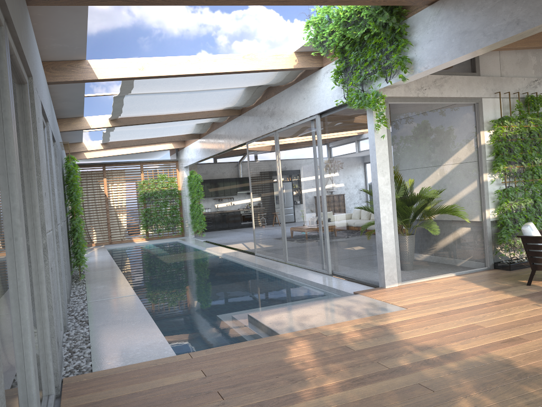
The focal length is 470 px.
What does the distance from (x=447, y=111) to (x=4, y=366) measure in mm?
6665

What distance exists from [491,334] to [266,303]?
3.08 meters

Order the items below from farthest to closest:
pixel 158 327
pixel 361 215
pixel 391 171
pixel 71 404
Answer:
pixel 361 215 > pixel 391 171 > pixel 158 327 > pixel 71 404

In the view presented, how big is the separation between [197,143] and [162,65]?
910cm

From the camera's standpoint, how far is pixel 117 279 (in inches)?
363

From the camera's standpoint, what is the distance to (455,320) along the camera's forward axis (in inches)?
188

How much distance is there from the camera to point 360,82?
6317mm

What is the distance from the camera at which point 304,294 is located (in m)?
6.94

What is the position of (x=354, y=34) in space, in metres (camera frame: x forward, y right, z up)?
(6.01, 1.06, 2.16)

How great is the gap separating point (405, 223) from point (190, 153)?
1134cm

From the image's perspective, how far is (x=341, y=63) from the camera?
6758 mm

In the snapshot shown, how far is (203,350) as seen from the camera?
14.6 feet

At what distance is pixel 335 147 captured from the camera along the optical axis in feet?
25.1

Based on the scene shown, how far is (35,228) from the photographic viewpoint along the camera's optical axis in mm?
3558

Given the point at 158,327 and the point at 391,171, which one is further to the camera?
the point at 391,171

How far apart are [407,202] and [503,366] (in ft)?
11.3

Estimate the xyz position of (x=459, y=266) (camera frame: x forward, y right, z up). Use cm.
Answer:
(708, 283, -95)

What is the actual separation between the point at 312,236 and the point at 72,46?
489cm

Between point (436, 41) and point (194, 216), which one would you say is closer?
point (436, 41)

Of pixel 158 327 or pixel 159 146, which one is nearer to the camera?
pixel 158 327

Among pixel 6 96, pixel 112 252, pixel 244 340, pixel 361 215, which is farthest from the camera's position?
pixel 112 252

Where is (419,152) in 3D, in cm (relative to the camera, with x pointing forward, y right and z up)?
(682, 215, 74)

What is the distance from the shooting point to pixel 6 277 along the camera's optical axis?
2.13 metres
